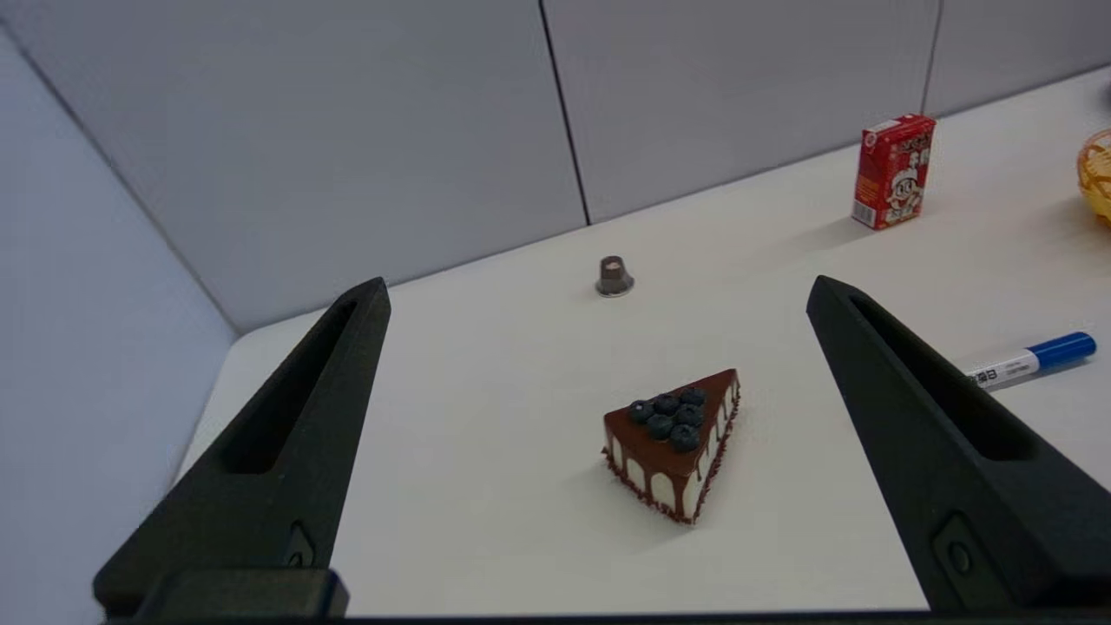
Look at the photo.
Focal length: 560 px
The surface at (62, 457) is 82 millimetres above the table.
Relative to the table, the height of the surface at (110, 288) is 132 millimetres.
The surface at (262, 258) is 76 millimetres above the table.
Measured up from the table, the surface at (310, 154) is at 159 millimetres.
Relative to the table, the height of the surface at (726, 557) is 0 millimetres.
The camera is 304 millimetres above the table.
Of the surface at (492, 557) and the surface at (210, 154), the surface at (492, 557) is lower.
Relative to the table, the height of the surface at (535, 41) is 197 millimetres.
